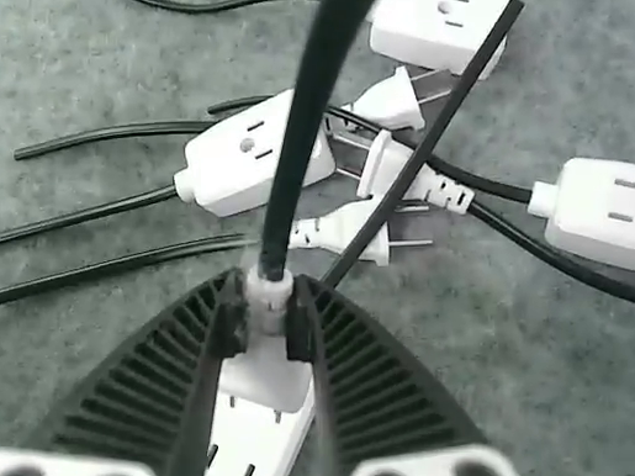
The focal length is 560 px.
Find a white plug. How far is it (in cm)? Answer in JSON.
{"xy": [622, 215], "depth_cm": 16.5}
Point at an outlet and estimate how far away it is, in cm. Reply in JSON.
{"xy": [257, 439], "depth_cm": 16.3}
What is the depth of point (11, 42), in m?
0.262
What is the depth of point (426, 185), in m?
0.187
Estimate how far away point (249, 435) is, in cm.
16.4
